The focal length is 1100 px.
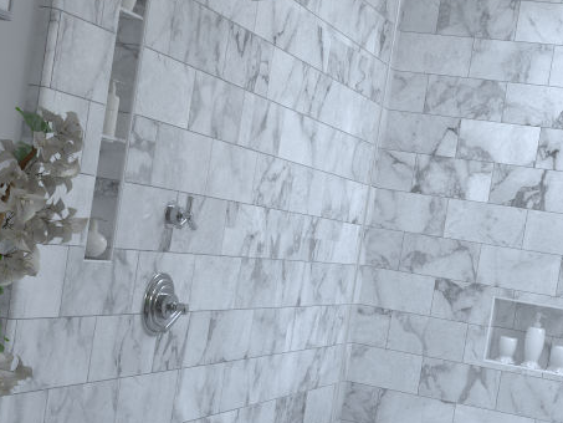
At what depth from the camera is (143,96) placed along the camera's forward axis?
5.76 m

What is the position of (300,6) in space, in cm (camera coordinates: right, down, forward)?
(11, -119, 650)

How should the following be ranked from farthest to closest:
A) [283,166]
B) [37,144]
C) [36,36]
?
[283,166] > [36,36] > [37,144]

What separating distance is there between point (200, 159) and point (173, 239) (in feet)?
1.65

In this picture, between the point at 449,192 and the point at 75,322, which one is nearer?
the point at 75,322

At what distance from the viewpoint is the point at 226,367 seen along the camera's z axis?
540 centimetres

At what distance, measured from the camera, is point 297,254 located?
5.99m

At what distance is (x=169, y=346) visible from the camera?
523cm

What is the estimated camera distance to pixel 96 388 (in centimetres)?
498

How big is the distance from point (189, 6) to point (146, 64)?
466mm

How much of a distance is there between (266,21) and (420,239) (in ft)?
5.05

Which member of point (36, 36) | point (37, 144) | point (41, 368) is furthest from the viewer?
point (41, 368)

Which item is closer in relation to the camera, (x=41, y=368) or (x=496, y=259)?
(x=41, y=368)

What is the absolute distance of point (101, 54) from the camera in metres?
5.79

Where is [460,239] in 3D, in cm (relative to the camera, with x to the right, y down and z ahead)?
(105, 16, 641)

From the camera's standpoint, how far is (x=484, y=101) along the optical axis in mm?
6794

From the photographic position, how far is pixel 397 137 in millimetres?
6873

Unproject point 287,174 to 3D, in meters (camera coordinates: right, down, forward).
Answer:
(0.04, -0.20, 6.09)

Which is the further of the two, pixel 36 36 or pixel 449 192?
pixel 449 192

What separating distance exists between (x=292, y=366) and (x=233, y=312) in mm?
500

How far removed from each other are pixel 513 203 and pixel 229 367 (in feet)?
6.78

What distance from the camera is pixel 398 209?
21.8ft

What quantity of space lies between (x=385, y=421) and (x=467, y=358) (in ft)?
1.87
